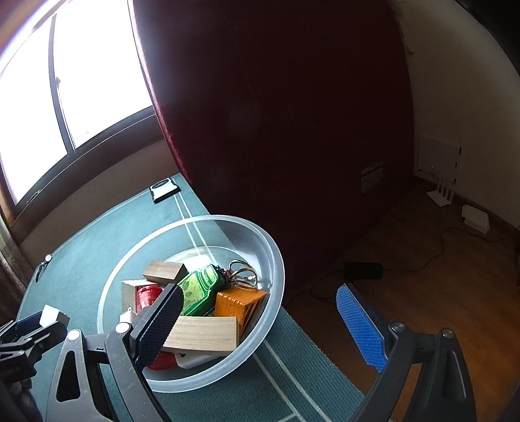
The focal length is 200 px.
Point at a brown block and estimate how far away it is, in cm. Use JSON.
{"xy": [239, 302], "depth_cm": 15.5}
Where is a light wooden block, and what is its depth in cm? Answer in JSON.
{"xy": [206, 334], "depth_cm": 13.4}
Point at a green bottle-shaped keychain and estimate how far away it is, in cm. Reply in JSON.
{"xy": [201, 286], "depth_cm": 17.2}
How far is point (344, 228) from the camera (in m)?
0.984
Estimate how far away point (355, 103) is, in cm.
72.3
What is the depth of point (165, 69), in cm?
37.1
